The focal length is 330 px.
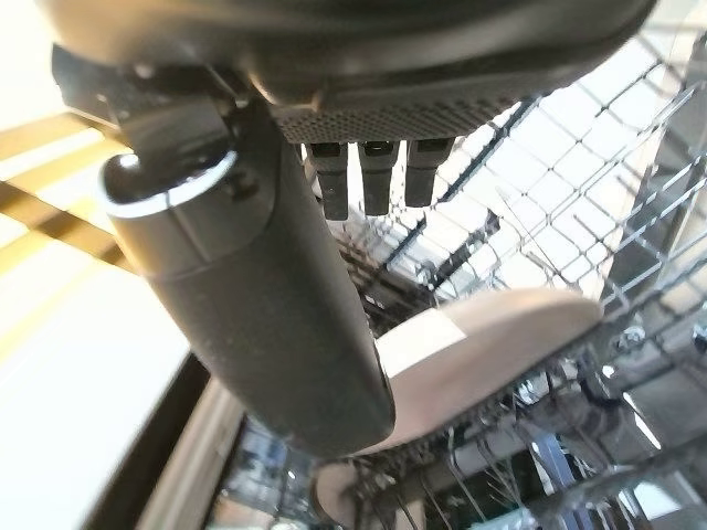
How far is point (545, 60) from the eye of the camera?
0.05m

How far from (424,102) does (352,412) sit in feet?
0.23

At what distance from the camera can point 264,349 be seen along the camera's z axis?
0.06m

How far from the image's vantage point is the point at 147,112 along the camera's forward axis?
0.04m

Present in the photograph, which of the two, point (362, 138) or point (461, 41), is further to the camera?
point (362, 138)

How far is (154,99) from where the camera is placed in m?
0.04

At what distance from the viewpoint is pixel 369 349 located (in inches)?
3.23

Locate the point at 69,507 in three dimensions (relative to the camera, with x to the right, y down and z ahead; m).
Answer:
(-0.107, 0.087, 0.123)

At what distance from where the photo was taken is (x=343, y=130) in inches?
3.08

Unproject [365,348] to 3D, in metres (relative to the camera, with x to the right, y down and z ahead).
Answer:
(0.003, 0.017, 0.079)

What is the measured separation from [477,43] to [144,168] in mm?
49

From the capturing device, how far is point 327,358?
0.07 meters

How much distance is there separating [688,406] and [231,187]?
1.029 feet

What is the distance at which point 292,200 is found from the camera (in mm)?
55

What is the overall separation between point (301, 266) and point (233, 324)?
0.052 feet

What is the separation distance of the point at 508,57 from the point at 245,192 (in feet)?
0.13

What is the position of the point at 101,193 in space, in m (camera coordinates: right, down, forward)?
(-0.038, -0.012, 0.051)

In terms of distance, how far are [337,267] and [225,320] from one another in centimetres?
2.4

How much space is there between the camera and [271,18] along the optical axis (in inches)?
1.51

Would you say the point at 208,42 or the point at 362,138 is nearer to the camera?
the point at 208,42
